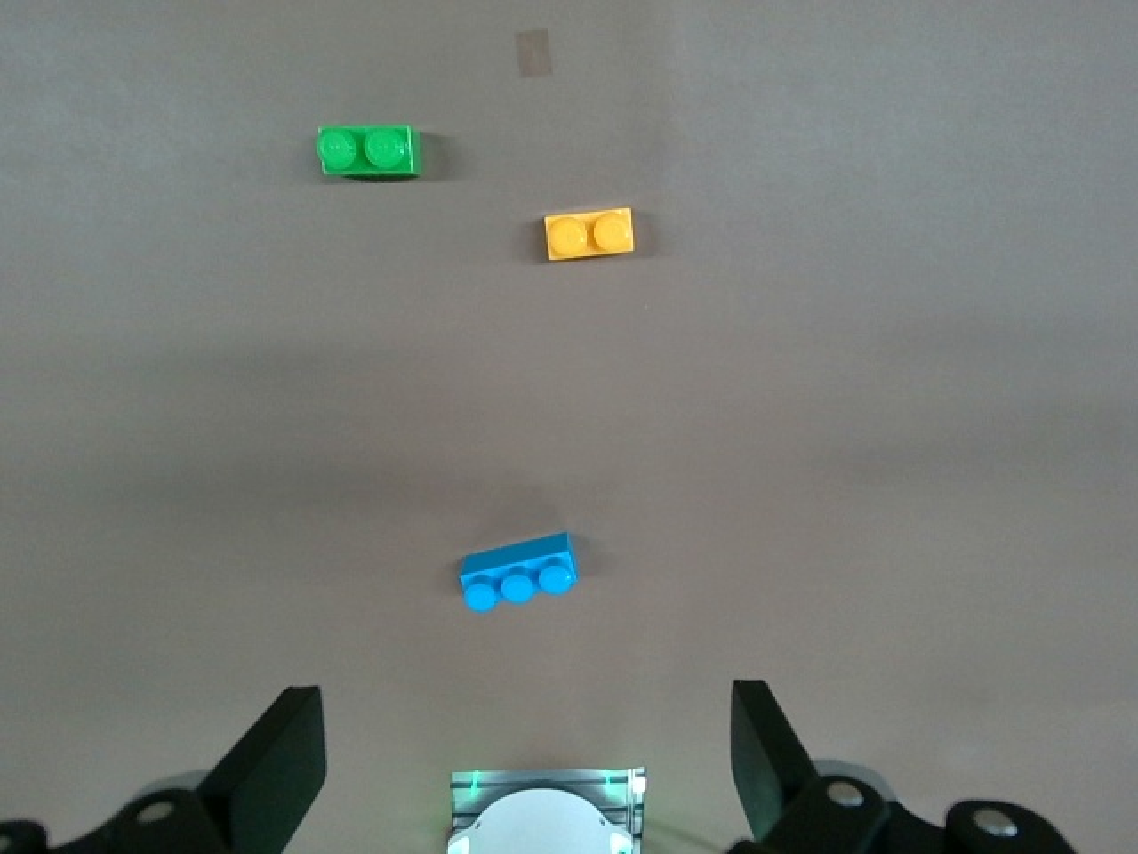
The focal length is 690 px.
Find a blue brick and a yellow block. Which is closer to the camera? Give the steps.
Blue brick: at (518, 575), depth ≈ 57.0 cm
Yellow block: at (589, 233), depth ≈ 50.0 cm
Comparison: 50.0 < 57.0
Closer to the camera: yellow block
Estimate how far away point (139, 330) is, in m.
0.542
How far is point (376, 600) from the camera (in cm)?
62.6
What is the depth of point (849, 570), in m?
0.636
